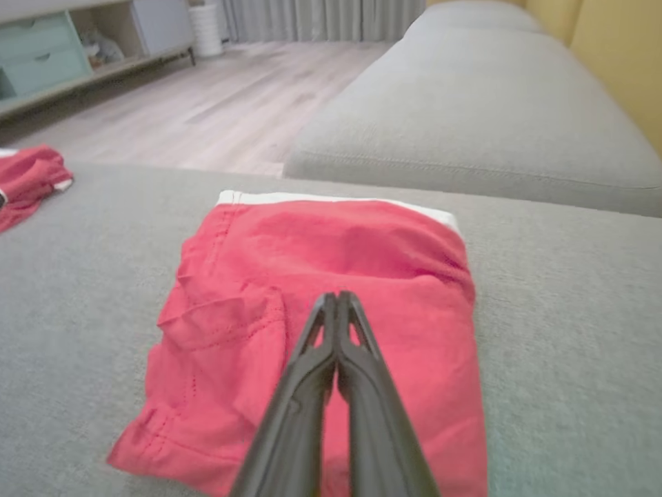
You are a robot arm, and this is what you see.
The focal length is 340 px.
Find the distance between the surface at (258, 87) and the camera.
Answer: Approx. 215.0 centimeters
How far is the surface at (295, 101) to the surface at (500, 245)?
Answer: Approx. 183.6 centimeters
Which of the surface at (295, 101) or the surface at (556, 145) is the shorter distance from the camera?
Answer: The surface at (556, 145)
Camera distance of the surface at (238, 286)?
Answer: Approx. 16.5 centimeters
